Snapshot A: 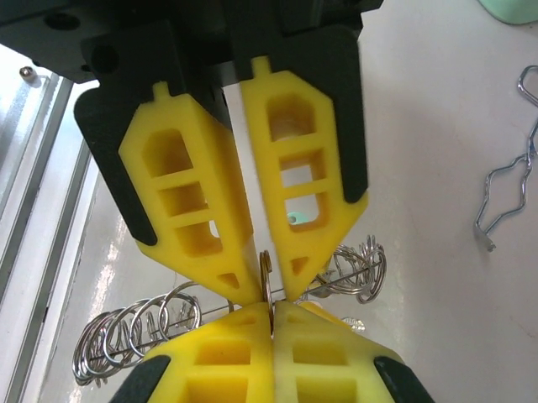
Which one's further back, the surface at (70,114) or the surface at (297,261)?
the surface at (70,114)
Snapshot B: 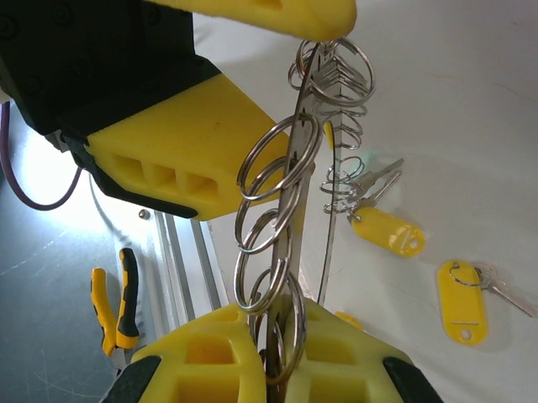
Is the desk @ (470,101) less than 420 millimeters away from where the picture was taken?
yes
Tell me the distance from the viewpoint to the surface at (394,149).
242 millimeters
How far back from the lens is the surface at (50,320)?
392 millimeters
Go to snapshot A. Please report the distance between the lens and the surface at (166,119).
72 millimeters
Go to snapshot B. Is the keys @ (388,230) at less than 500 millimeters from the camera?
yes
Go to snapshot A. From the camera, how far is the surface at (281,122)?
78 millimeters
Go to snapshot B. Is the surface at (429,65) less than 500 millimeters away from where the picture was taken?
yes
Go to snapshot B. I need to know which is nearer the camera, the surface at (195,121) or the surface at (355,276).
the surface at (195,121)
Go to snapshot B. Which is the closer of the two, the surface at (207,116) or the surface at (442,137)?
the surface at (207,116)
